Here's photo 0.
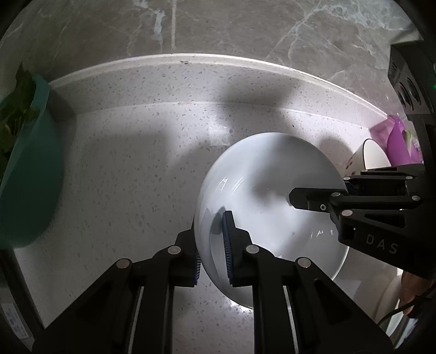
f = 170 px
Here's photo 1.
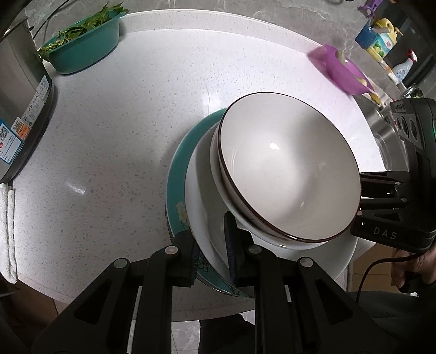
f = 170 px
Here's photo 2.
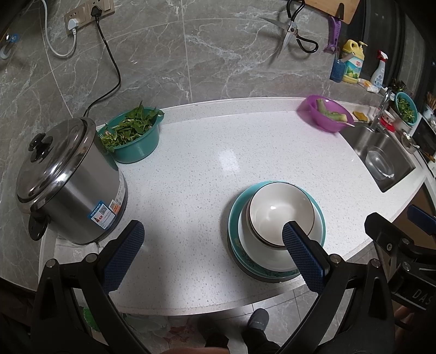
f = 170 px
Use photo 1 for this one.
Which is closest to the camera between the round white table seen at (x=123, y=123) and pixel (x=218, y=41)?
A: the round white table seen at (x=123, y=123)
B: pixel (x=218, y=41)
A: the round white table seen at (x=123, y=123)
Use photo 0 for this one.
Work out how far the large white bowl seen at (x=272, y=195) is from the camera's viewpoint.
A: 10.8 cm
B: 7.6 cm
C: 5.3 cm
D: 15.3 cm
D: 15.3 cm
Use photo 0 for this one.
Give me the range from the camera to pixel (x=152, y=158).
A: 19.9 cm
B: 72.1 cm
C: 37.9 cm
A: 19.9 cm
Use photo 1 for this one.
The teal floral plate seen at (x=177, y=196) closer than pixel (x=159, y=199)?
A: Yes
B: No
A: Yes
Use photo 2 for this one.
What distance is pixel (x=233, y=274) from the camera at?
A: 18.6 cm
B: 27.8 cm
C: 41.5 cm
B: 27.8 cm
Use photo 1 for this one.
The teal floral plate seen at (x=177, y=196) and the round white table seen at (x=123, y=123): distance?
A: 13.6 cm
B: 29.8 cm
A: 13.6 cm
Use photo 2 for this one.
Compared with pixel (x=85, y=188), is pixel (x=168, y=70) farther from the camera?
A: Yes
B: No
A: Yes
